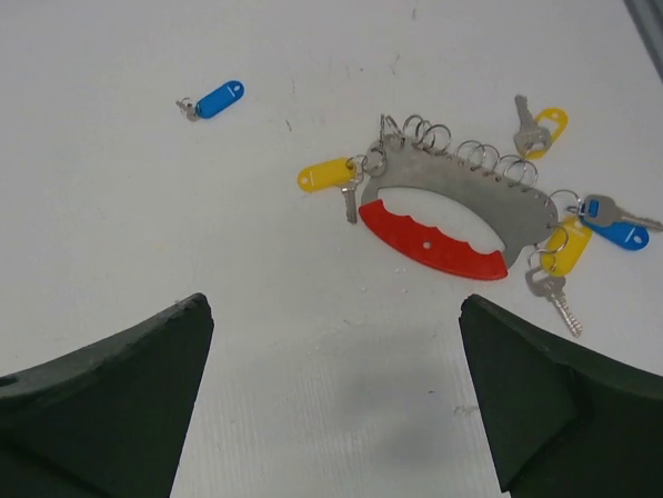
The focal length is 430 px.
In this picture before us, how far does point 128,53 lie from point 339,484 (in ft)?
1.416

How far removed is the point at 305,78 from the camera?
0.382 metres

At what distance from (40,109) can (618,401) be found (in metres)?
0.518

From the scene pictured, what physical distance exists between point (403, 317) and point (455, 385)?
0.186 feet

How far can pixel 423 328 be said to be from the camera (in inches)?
11.85

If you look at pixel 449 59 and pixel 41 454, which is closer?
pixel 41 454

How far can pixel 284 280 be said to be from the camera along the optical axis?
1.083 feet

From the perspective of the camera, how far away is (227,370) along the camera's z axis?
0.318 metres

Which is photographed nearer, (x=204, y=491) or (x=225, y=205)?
(x=204, y=491)

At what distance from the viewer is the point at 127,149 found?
39.5cm

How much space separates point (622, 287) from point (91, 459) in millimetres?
316

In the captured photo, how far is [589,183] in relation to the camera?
30.9 centimetres

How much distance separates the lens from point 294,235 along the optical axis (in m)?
0.340

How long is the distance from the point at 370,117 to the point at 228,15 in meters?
0.189

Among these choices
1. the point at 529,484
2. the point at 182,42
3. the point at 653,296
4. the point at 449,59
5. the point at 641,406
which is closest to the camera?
the point at 641,406

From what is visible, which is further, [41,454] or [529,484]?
[529,484]

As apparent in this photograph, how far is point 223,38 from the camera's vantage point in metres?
0.414

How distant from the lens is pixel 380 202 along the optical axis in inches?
13.08

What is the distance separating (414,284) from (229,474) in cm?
18.5

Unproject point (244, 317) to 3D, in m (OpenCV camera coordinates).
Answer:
(-0.065, 0.052, 0.327)

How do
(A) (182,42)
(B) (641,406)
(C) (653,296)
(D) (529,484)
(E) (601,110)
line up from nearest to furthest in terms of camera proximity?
(B) (641,406) < (D) (529,484) < (C) (653,296) < (E) (601,110) < (A) (182,42)

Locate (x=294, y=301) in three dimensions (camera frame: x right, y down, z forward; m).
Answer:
(-0.027, 0.039, 0.324)

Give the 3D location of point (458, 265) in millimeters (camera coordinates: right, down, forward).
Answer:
(90, 11, 306)
